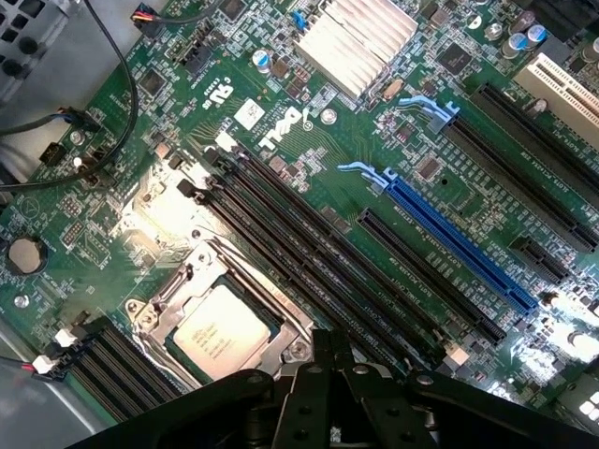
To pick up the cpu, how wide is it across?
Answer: 4.1 cm.
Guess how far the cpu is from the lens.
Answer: 18.9 cm.
